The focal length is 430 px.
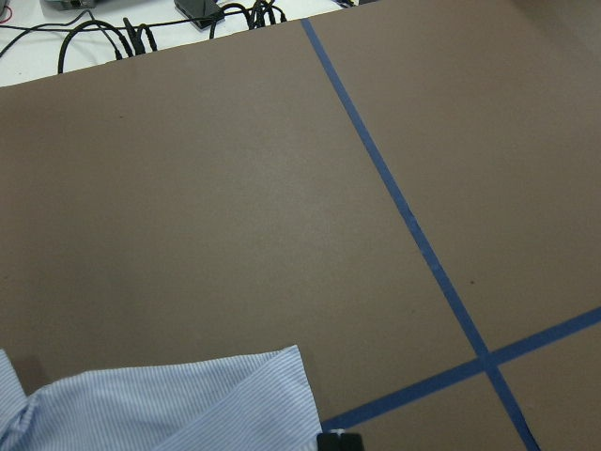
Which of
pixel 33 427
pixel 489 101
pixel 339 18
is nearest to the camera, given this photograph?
pixel 33 427

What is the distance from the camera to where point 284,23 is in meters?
0.487

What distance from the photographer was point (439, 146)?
16.09 inches

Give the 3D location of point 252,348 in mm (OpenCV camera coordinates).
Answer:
(-36, 91, 318)

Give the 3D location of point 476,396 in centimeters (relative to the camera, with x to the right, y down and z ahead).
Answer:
(12.2, 12.0, 30.3)

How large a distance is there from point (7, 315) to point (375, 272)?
283 mm

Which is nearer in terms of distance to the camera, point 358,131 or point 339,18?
point 358,131

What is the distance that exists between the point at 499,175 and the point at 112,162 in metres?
0.351

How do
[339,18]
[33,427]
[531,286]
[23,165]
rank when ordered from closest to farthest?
1. [33,427]
2. [531,286]
3. [23,165]
4. [339,18]

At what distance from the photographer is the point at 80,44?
613mm

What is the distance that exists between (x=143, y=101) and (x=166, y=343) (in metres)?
0.243

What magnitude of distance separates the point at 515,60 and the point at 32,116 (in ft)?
1.628

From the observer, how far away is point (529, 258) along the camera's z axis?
1.161ft

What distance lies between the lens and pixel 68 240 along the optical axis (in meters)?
0.357

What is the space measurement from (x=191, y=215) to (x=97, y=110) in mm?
158

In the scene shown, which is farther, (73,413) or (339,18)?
(339,18)

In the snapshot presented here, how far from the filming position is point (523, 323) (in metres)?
0.328

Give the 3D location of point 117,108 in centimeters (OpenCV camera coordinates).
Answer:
(-18.0, -11.3, 42.5)

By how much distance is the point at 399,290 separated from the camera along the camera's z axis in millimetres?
340

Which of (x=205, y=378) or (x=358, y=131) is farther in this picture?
(x=358, y=131)

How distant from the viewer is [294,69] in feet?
1.490

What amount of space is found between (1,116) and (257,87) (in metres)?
0.249

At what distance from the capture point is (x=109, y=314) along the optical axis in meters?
0.328
